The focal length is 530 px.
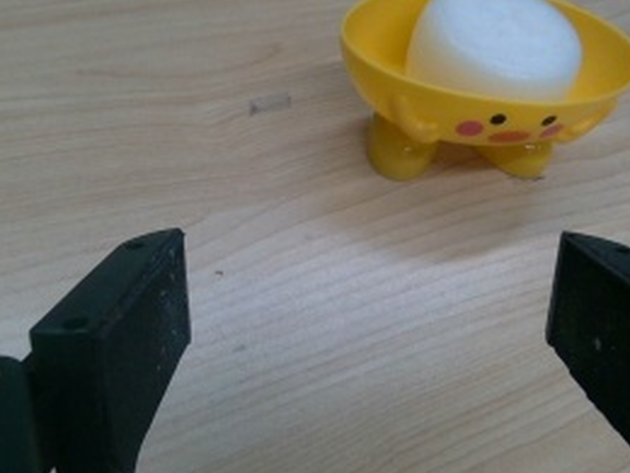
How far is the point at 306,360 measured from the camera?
7.20 inches

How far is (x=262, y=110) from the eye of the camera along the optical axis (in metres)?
0.245

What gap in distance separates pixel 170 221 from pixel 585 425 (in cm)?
16.9

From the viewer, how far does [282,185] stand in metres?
0.222

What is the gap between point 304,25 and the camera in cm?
28.5

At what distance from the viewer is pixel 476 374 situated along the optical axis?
7.44 inches

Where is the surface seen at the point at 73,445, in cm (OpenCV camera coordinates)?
(-3.2, 2.7, 6.9)

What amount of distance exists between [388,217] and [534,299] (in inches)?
2.64

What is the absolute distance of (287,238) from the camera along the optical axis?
0.685ft

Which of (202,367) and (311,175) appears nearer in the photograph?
(202,367)

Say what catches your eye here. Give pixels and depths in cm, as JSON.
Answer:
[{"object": "yellow bowl", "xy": [430, 107], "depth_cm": 19.1}, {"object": "white ball", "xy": [493, 42], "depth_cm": 19.3}]

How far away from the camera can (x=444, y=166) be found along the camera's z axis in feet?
0.796

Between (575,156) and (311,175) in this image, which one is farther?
(575,156)

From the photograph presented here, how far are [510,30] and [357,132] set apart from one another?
3.10 inches

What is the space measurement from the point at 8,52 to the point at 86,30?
0.121 feet

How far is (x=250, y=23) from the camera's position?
28.0cm

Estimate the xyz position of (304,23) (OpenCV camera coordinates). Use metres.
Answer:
(-0.006, -0.117, 0.287)

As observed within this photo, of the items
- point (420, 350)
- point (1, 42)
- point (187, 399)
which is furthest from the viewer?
point (1, 42)
